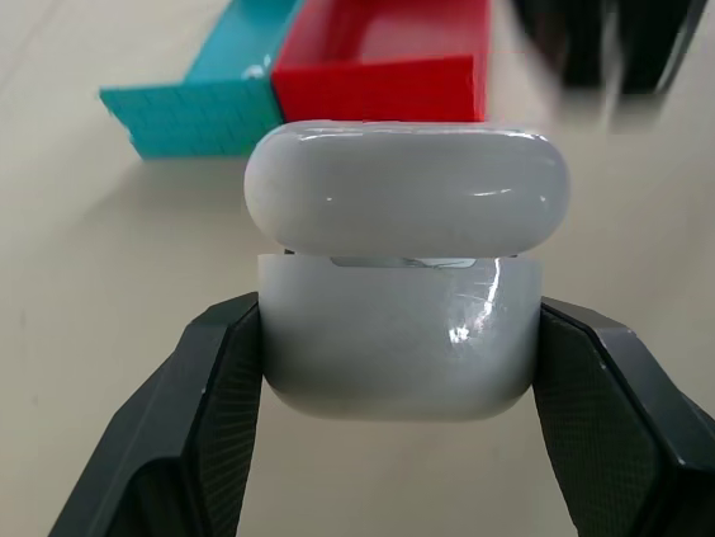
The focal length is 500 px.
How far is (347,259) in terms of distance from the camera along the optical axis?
0.084m

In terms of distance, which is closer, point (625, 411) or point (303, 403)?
point (625, 411)

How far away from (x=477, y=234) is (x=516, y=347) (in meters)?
0.021

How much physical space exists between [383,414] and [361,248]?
0.093ft

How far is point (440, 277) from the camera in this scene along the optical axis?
82 mm

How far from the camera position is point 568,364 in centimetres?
7.9

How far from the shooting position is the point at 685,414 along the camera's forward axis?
61mm

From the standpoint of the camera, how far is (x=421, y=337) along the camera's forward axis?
0.269 ft

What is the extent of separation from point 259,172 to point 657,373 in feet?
0.216

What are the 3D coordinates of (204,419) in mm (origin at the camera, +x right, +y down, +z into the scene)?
(-19, 19, 63)

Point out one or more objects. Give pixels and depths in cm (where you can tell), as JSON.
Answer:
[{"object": "white case", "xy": [401, 347], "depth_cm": 8.2}, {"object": "red tray", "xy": [388, 48]}]

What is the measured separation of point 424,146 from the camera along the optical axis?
80 millimetres

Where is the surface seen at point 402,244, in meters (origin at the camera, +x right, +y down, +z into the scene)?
(0.007, -0.004, 0.080)

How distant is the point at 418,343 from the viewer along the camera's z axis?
82mm

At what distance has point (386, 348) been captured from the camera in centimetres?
8.3
